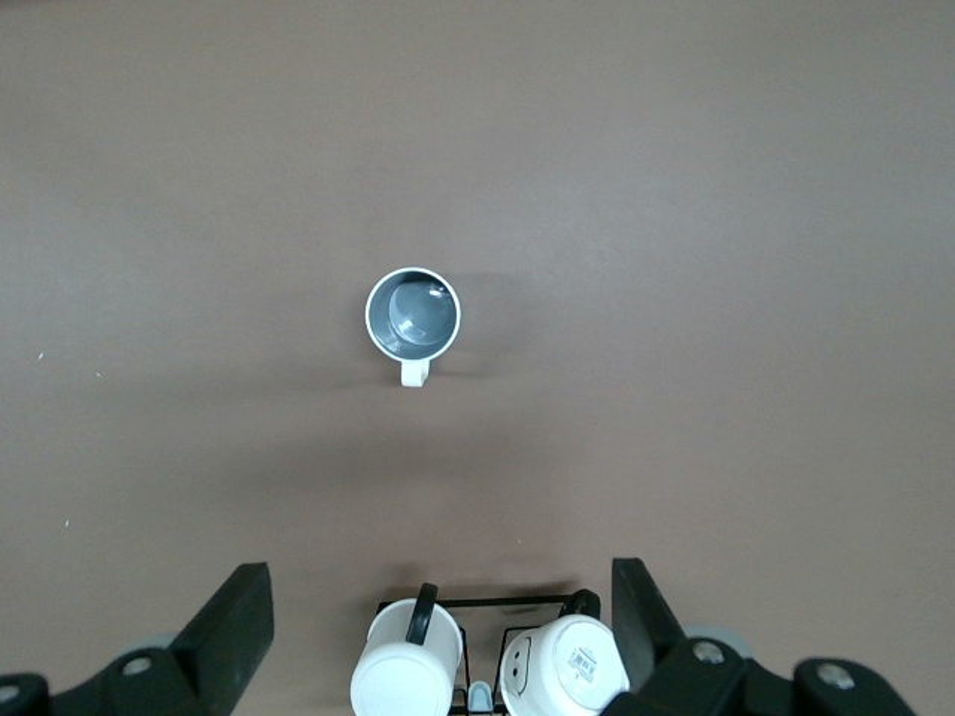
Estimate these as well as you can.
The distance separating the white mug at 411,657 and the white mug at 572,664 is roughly 5 inches.
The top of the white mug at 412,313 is 3 inches above the table.
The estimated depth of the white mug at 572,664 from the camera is 19 inches.
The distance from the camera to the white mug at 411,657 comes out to 18 inches.
